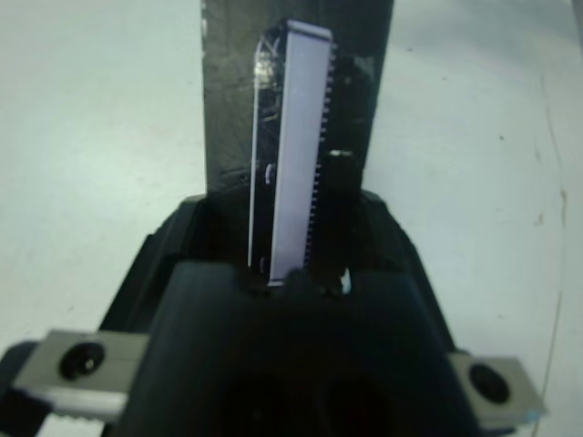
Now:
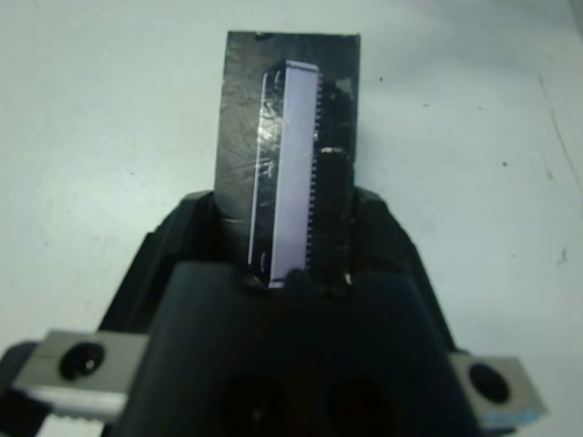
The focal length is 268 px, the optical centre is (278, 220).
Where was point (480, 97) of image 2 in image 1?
[485, 84]
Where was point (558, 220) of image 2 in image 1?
[537, 188]
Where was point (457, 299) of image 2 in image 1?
[443, 224]
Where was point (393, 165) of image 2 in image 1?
[407, 119]
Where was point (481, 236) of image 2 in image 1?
[469, 184]
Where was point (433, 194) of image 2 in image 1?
[435, 146]
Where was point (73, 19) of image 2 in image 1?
out of view
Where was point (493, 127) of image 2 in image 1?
[492, 108]
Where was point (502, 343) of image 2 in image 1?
[475, 264]
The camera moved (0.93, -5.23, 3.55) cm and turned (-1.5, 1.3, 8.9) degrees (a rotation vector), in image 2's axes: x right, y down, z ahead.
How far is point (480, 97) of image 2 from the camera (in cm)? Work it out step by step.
Same point in image 1: (485, 84)
Lens distortion: small
Corrected for the turn = (485, 84) rotated by (1.5, -1.3, -8.9) degrees = (455, 47)
Shift in y = 47 - 97 = -50 px
Pixels from centre = 47 - 220 = -173 px
Depth = (focal length * move down - pixels from centre * move ahead) / shift = (268 * (-5.23) - (-173) * 3.55) / (-50) = (-1401.64 - (-614.15)) / (-50) = -787.49 / (-50) = 15.7 cm
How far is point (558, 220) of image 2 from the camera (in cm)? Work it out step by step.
Same point in image 1: (537, 188)
Lens distortion: too large to triangulate
Depth by eye ≈ 14.3 cm
